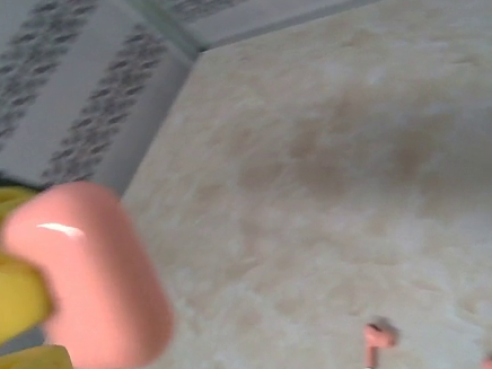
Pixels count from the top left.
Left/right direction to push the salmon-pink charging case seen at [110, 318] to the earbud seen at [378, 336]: right.
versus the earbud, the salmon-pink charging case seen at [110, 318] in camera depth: closer
